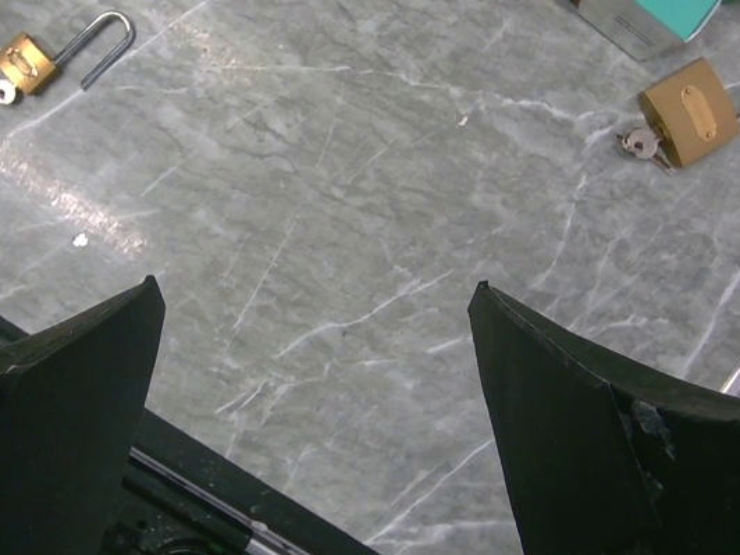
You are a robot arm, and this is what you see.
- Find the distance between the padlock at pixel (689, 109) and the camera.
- 0.350 meters.
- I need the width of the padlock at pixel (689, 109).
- 0.049 meters.
